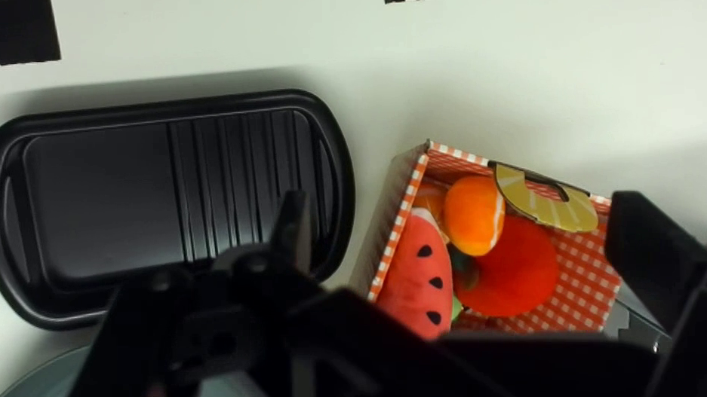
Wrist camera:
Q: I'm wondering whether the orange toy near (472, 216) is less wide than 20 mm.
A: no
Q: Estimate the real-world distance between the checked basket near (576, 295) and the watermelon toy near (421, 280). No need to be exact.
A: 132 mm
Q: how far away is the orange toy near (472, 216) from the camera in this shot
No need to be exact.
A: 379 mm
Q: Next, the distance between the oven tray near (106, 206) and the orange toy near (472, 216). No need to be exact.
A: 269 mm
